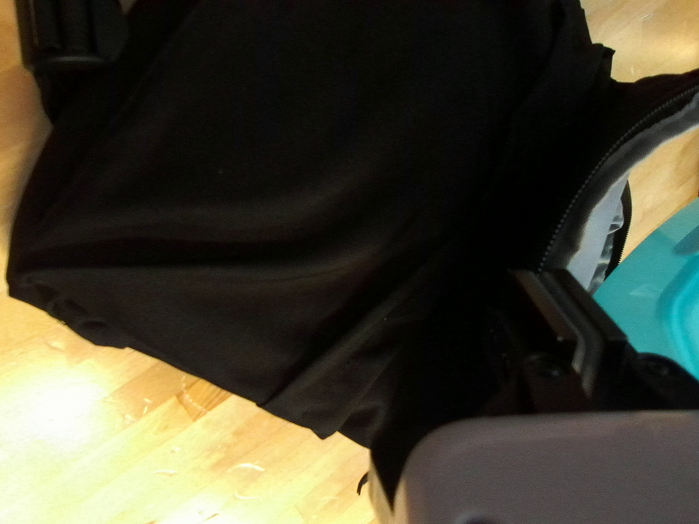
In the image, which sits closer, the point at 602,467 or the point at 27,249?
the point at 602,467

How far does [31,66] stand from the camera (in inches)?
8.31

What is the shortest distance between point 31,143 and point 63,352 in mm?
111

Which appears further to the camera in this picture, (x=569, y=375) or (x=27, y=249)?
(x=27, y=249)

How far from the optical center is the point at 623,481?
2.81 inches

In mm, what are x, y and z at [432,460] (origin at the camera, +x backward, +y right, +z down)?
(-76, 12, 30)

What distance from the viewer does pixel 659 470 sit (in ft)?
0.24

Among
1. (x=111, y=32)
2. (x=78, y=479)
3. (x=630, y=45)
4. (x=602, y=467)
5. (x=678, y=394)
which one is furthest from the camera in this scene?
(x=630, y=45)

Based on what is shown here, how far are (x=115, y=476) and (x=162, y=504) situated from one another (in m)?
0.05

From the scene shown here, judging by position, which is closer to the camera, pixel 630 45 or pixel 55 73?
pixel 55 73

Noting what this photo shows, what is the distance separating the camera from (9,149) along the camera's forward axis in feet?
0.74

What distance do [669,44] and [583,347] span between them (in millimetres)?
536

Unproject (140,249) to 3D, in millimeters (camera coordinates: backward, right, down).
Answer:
(-212, -88, -5)

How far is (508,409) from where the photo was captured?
0.11 m

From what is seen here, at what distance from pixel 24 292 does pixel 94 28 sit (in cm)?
12.3

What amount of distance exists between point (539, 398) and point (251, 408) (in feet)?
0.95

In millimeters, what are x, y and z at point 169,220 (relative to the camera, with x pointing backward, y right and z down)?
(-210, -75, -17)

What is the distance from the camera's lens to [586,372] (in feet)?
0.41

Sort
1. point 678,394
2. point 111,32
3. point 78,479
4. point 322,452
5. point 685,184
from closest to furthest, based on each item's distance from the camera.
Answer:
point 678,394 < point 111,32 < point 78,479 < point 322,452 < point 685,184

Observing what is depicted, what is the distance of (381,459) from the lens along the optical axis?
0.331 ft

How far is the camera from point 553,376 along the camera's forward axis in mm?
113

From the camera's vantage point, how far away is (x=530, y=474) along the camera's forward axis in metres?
0.07
